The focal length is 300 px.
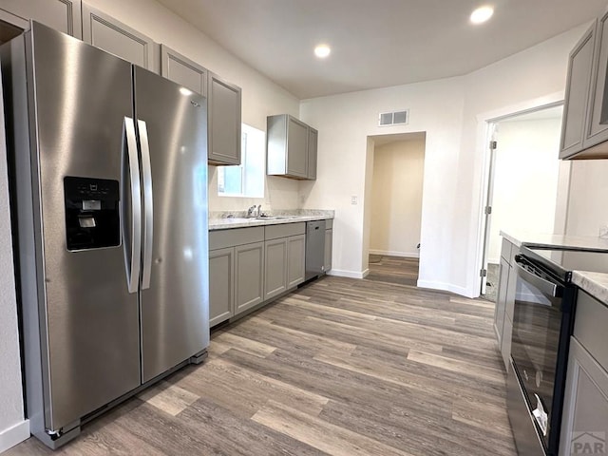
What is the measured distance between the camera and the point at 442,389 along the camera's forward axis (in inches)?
72.6

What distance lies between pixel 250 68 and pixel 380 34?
1.60 metres

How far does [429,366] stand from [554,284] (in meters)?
1.32

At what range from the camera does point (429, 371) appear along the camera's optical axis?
2039 millimetres

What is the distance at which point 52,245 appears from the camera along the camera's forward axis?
1262 millimetres

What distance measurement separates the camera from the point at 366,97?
430 cm

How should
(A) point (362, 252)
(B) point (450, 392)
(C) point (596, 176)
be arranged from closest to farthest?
(B) point (450, 392), (C) point (596, 176), (A) point (362, 252)

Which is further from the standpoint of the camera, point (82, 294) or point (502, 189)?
point (502, 189)

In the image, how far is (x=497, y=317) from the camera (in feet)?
7.78

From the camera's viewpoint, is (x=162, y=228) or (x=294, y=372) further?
(x=294, y=372)

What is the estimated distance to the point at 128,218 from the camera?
1510 millimetres

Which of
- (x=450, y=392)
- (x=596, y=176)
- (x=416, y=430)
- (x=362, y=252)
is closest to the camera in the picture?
(x=416, y=430)

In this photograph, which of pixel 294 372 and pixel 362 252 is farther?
pixel 362 252

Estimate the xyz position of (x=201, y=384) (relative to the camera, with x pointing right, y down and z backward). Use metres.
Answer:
(-0.63, 0.96, -1.85)

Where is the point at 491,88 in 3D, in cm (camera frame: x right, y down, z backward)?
(213, -158, -340)

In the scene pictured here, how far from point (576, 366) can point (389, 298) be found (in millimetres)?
2699

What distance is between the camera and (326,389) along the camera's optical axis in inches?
71.9

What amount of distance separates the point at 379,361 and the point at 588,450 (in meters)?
1.40

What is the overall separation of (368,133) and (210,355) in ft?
11.5

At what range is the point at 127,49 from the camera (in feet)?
6.45

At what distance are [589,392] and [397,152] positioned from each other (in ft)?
19.6

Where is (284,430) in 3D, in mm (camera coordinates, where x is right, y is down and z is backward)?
(-97, 1010, -1492)

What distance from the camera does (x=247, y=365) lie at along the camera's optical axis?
6.80 ft
